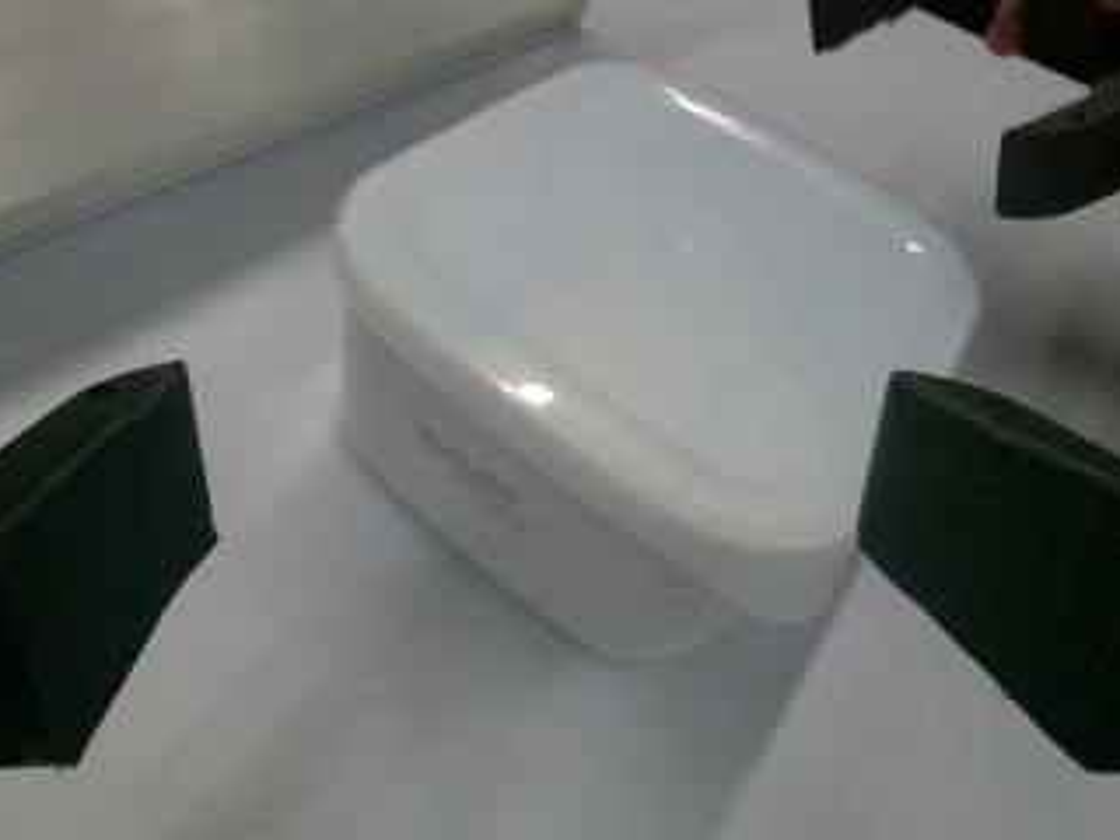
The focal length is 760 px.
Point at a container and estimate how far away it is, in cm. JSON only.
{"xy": [652, 334], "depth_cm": 13.8}
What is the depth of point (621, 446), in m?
0.12
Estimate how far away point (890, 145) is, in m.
0.34
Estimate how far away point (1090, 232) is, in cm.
32.8
